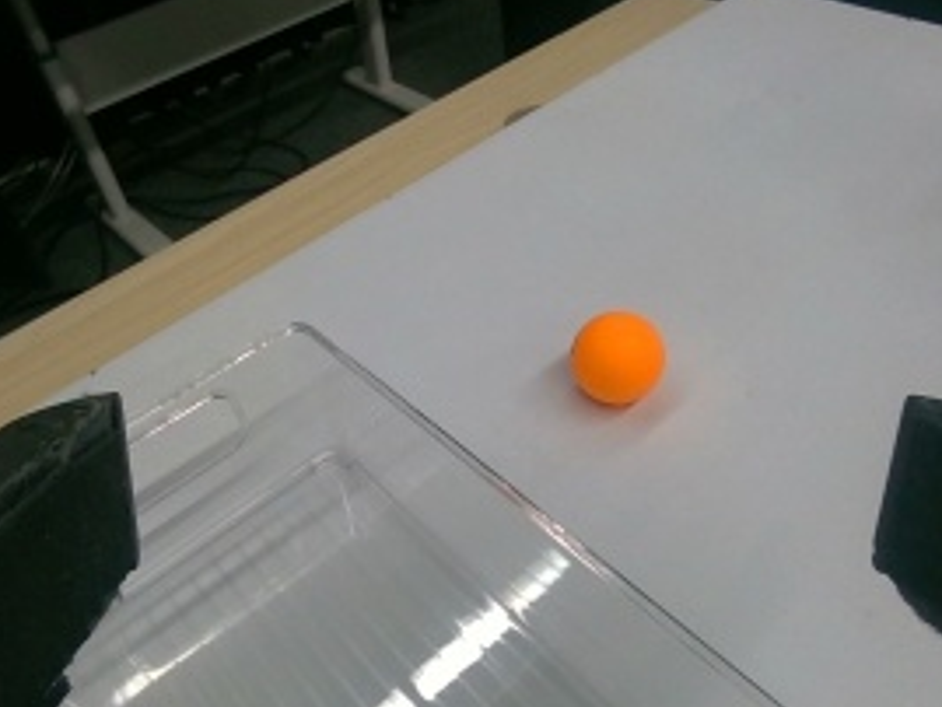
[request] How much is the width of the orange ball?
[reply] Approx. 3.9 centimeters
[request] Quick check: how far is the tray at x=369, y=635 from the orange ball at x=621, y=344?
[reply] Approx. 15.5 centimeters
